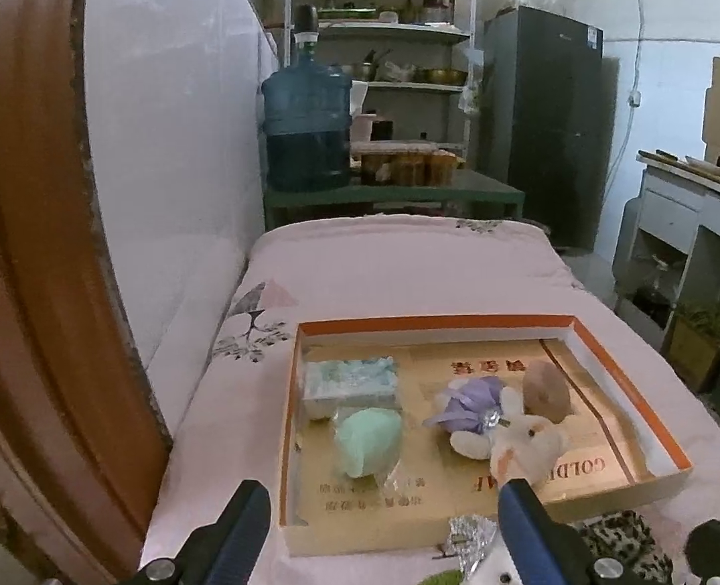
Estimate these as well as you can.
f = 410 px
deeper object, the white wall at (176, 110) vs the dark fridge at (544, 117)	The dark fridge.
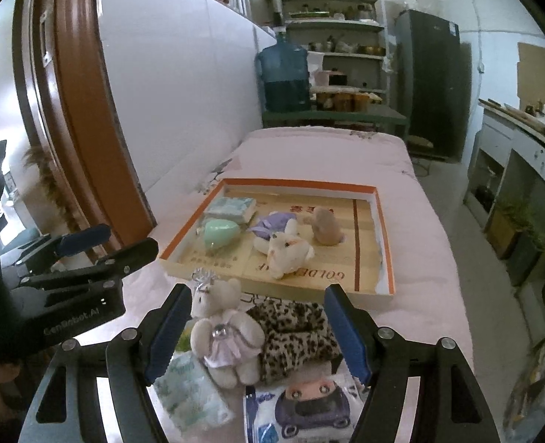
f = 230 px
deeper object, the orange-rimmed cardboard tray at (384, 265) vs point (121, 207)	Point (121, 207).
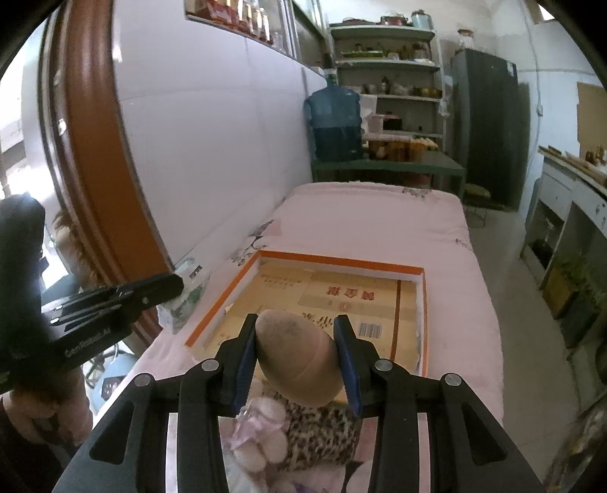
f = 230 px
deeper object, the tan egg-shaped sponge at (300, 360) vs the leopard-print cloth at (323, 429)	The leopard-print cloth.
